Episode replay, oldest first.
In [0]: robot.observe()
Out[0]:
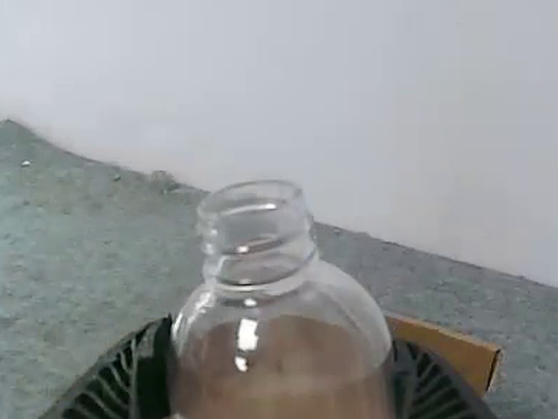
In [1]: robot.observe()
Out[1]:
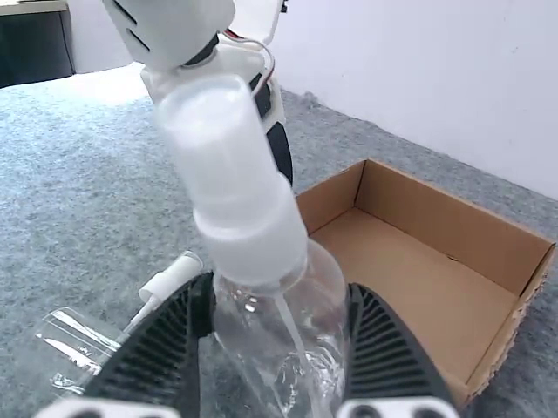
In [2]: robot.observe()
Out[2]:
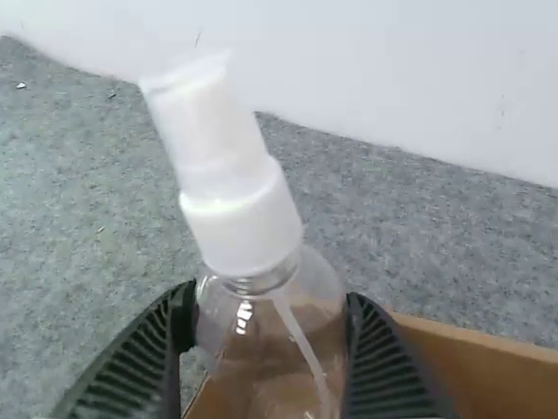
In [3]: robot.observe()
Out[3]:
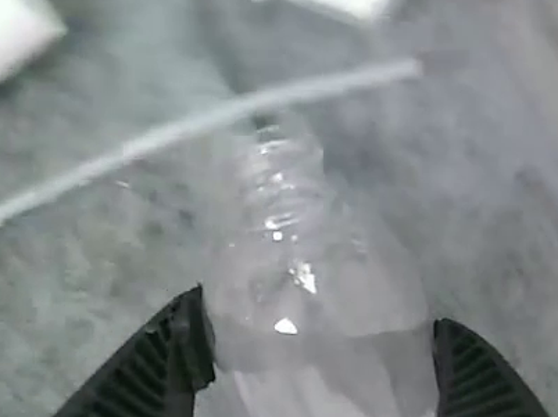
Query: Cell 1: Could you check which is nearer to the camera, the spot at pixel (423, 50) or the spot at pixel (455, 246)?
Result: spot at pixel (455, 246)
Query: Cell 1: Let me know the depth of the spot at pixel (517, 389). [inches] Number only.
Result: 9.1
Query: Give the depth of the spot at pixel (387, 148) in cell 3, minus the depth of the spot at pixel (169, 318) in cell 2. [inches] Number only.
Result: 1.4
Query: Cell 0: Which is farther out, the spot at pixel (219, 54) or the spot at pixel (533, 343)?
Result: spot at pixel (219, 54)
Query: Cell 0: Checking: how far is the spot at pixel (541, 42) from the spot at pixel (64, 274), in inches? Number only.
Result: 14.2
